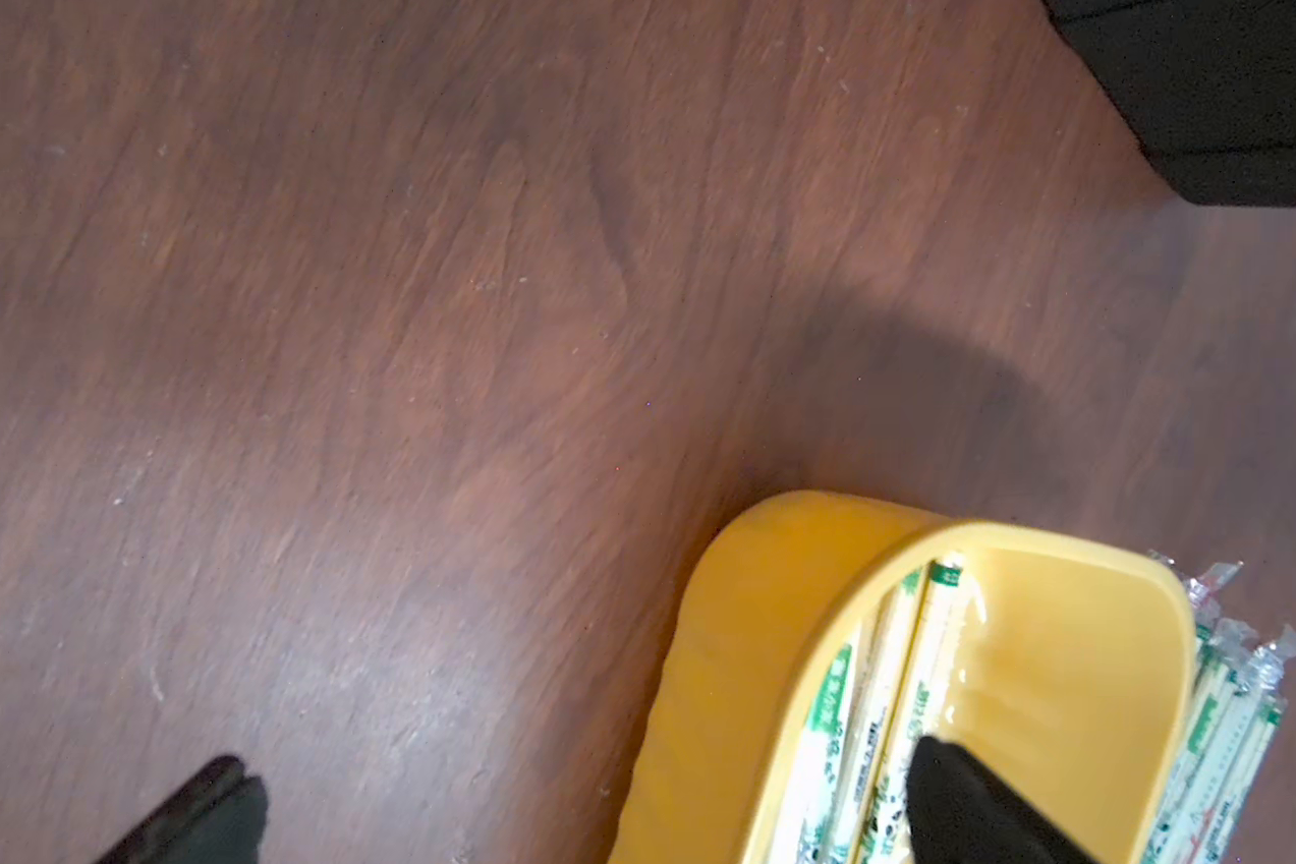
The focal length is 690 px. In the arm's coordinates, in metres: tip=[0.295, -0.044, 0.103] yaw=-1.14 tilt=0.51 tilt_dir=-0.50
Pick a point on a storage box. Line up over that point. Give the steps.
Storage box: at (698, 706)
Where the gripper would land: (455, 527)
Error right in the image ≈ 0.056 m
Error up in the image ≈ -0.044 m
Image right, in the arm's axes = (cos(yaw), sin(yaw)) = (cos(-1.14), sin(-1.14)) = (0.418, -0.909)
Image up, in the arm's axes = (-sin(yaw), cos(yaw)) = (0.909, 0.418)
Move = error right × image right + error up × image up = 0.056 × (0.418, -0.909) + (-0.044) × (0.909, 0.418) = (-0.017, -0.069) m
New position = tip + move = (0.295, -0.044) + (-0.017, -0.069) = (0.278, -0.113) m
Length of the move = √((-0.017)² + (-0.069)²) = 0.071 m
Lined up already (within 0.02 m)? 0.071 ≥ 0.02, so no
